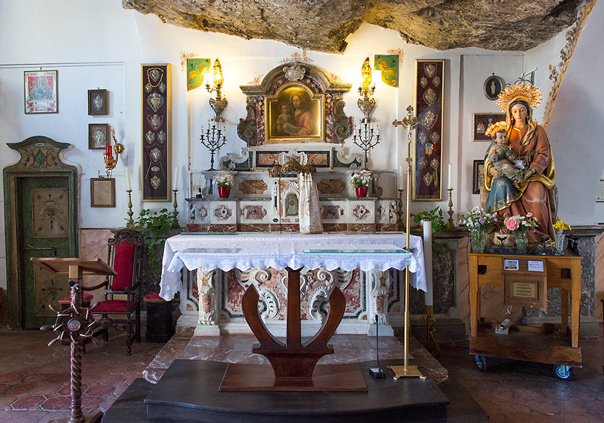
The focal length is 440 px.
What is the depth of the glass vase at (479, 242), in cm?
518.0
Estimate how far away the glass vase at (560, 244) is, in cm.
499.6
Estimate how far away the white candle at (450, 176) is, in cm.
628.1
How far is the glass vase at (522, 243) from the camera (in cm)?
502.0
